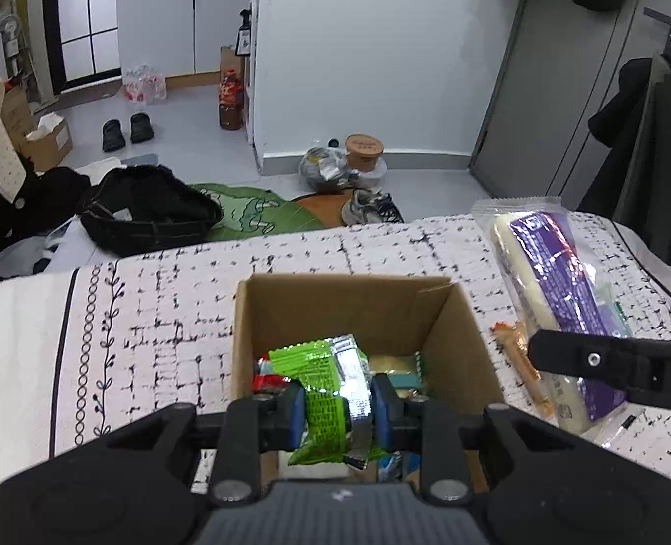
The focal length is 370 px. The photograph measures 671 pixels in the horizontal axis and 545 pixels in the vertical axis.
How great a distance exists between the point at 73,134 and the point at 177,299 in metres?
1.939

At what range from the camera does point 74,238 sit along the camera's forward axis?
2.631 ft

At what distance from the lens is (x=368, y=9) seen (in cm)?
102.0

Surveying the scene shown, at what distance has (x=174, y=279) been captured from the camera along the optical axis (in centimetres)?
35.5

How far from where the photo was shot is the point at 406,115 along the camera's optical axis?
135.8 cm

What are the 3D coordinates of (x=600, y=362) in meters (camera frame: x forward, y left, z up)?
(0.101, -0.092, -0.030)

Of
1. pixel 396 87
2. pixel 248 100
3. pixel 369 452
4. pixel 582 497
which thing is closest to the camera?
pixel 582 497

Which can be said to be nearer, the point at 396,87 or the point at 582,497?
the point at 582,497

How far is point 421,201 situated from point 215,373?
121.2cm

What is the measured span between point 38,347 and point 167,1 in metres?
2.253

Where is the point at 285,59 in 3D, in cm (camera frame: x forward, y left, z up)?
(111.0, 17.0, 73.0)

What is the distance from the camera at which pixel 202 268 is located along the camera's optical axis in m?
0.368

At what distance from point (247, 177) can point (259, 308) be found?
1.172 metres

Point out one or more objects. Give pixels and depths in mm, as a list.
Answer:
- open cardboard box (449,340): 266 mm

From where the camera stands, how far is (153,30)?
1.693 meters

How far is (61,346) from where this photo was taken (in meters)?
0.286

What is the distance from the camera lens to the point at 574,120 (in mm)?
984
